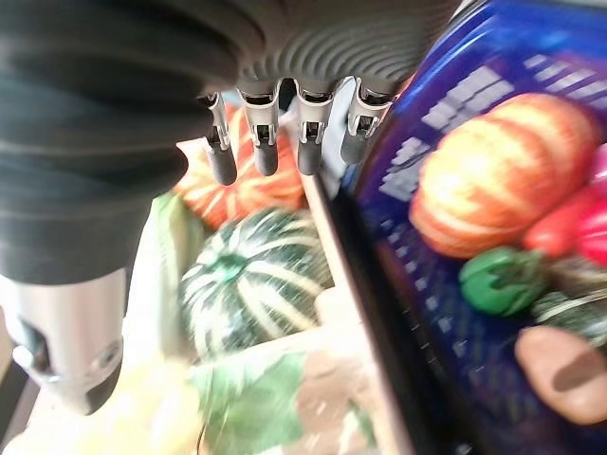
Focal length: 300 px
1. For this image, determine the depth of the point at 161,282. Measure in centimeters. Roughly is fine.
Around 39 cm
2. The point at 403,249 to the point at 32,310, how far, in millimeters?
Around 405 mm
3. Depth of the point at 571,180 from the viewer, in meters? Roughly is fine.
Around 0.31 m
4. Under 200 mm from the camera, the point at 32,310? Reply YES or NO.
YES
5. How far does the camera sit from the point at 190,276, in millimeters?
Around 375 mm
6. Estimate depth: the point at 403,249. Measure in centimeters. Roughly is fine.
Around 41 cm
